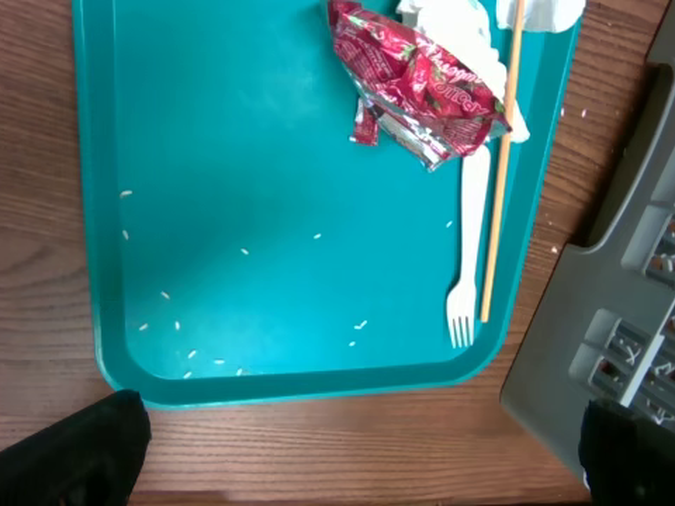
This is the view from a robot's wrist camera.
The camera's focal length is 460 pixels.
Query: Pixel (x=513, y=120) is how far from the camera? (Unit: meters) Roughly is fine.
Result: Approximately 0.32 m.
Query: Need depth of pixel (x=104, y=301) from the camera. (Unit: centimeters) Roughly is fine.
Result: Looks like 28 cm.
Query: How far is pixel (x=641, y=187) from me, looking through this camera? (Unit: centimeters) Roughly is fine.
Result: Around 33 cm.
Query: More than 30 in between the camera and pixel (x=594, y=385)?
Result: No.
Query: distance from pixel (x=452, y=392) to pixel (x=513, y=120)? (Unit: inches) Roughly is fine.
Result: About 9 in apart.
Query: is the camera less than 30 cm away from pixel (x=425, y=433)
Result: No.
